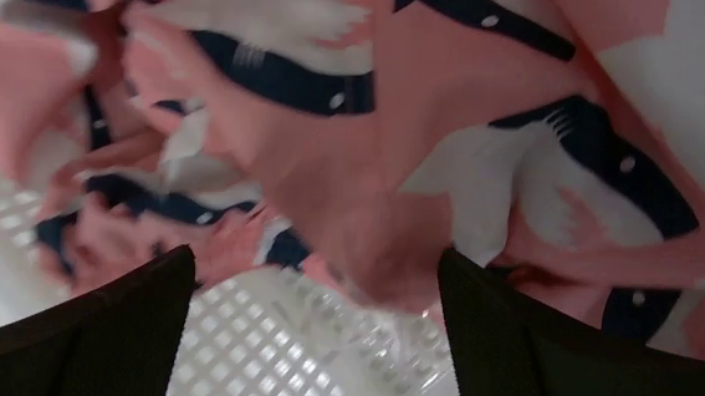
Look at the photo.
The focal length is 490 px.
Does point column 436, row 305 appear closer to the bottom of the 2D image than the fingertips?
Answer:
yes
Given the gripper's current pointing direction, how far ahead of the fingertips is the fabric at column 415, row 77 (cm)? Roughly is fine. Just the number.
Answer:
2
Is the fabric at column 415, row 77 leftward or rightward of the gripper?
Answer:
right
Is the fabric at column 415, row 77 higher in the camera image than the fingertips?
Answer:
yes
